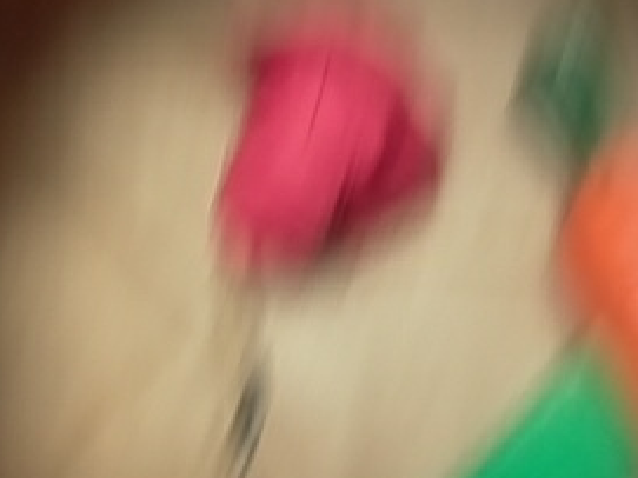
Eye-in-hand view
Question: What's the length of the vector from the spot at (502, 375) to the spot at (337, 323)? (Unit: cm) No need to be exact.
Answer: roughly 4 cm

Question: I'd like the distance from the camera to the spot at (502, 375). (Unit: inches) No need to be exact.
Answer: roughly 7 in

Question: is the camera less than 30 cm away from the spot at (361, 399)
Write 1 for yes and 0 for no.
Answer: 1

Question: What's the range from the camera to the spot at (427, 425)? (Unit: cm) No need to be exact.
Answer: roughly 17 cm

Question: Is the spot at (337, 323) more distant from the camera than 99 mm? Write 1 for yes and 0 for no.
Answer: 1

